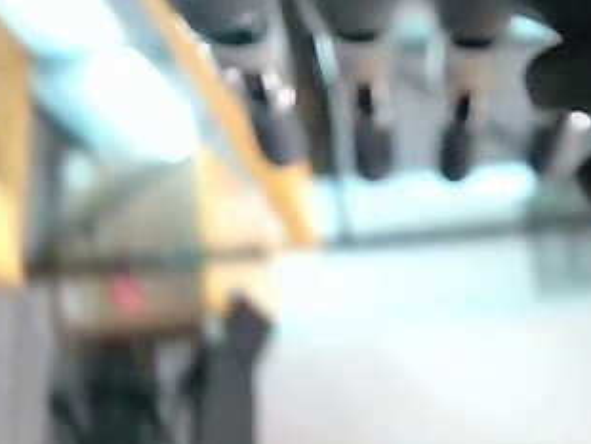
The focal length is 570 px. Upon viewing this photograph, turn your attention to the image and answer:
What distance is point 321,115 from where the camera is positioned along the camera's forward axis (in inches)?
6.38

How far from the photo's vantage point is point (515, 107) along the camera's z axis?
13.9cm

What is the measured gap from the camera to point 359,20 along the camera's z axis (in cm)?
12.4

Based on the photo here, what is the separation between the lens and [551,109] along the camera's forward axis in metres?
0.07
